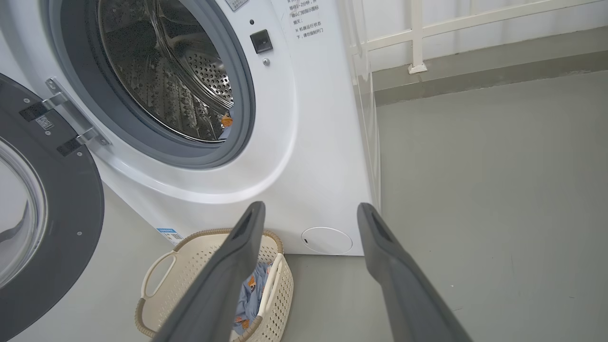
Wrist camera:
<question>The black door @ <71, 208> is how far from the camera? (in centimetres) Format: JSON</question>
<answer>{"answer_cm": 39.6}</answer>
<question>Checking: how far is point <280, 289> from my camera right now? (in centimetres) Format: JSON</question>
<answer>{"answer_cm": 40.1}</answer>
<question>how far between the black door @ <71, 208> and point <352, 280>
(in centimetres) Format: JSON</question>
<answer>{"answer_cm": 55.0}</answer>
